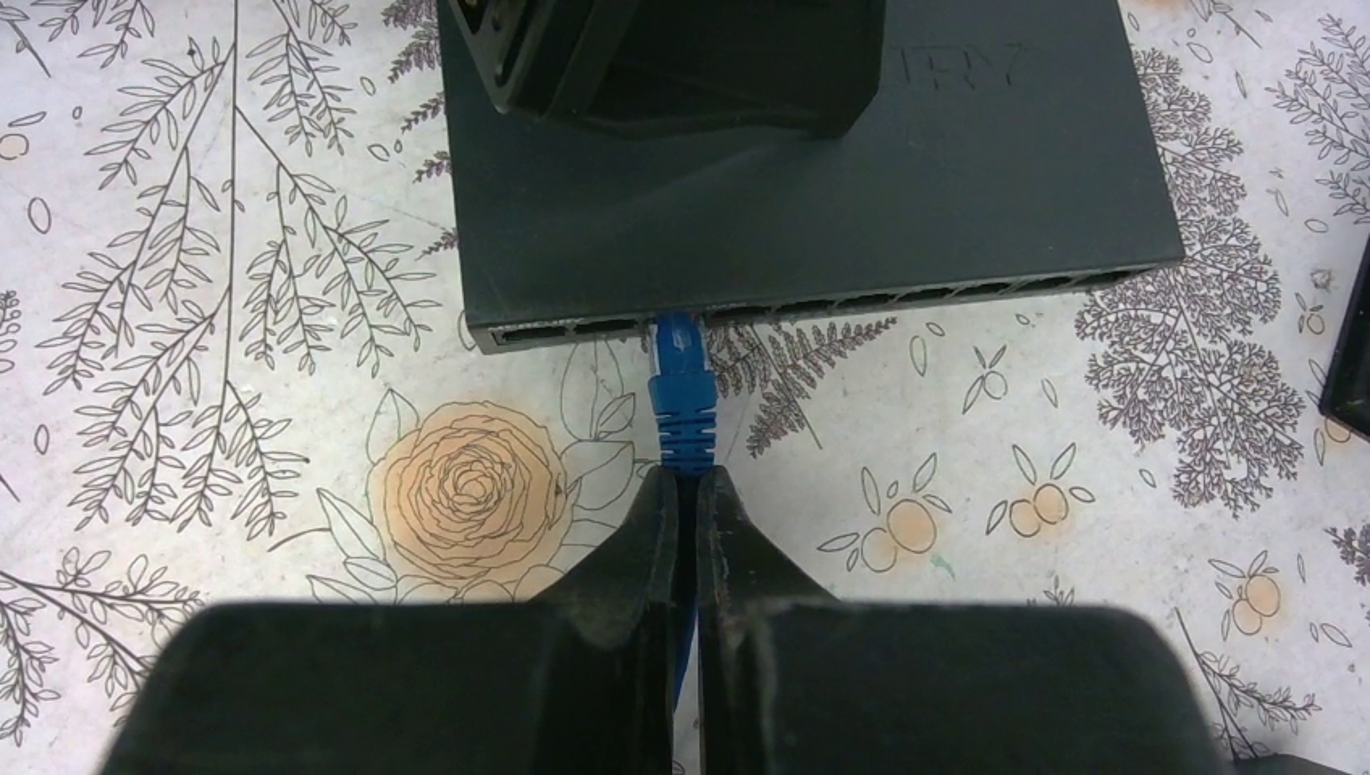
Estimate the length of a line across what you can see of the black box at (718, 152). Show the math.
True span ≈ 15.4 cm
Opposite edges: (452, 177), (1144, 113)
Apparent span = √((1144 - 452)² + (177 - 113)²) = 695 px
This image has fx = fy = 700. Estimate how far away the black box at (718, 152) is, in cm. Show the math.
Distance = focal length × true span / apparent span = 700 × 15.4 / 695 = 15.5 cm
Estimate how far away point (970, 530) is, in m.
0.164
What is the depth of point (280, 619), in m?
0.034
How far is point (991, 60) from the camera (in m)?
0.155
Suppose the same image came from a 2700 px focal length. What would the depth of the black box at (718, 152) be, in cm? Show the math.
Distance = focal length × true span / apparent span = 2700 × 15.4 / 695 = 59.8 cm
